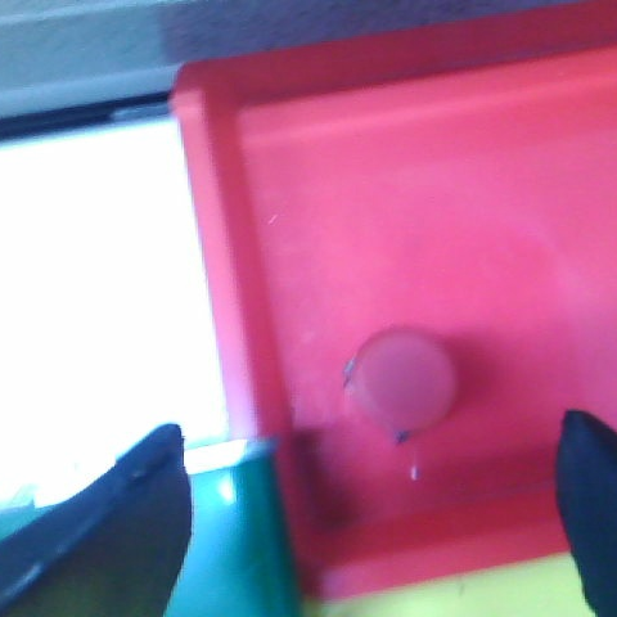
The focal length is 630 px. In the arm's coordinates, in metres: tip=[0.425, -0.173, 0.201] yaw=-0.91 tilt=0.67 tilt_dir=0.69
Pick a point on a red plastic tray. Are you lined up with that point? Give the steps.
Red plastic tray: pixel (545, 187)
Going straight down, the gripper lands at: (391, 483)
Offset right in the image ≈ 0.083 m
Offset up in the image ≈ 0.138 m
Image right, in the arm's axes = (cos(yaw), sin(yaw)) = (cos(-0.91), sin(-0.91)) = (0.614, -0.790)
Image up, in the arm's axes = (-sin(yaw), cos(yaw)) = (0.790, 0.614)
Move = offset right × image right + offset up × image up = 0.083 × (0.614, -0.790) + 0.138 × (0.790, 0.614) = (0.160, 0.019) m
New position = tip + move = (0.425, -0.173) + (0.160, 0.019) = (0.585, -0.154) m
Distance to move = √(0.160² + 0.019²) = 0.161 m
Lined up (within 0.02 m)? 0.161 ≥ 0.02, so no
